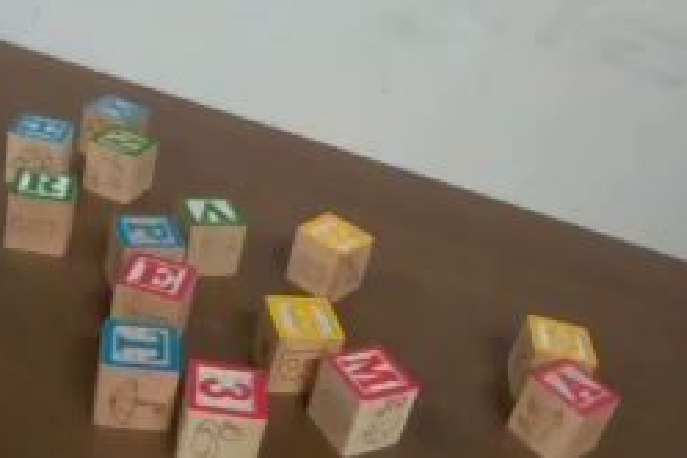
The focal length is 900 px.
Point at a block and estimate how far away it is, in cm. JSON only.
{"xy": [224, 417], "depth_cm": 32.7}
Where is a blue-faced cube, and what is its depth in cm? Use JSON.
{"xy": [40, 136], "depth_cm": 48.5}
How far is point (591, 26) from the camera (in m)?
0.554
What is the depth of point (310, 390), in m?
0.389
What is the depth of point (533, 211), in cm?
61.6
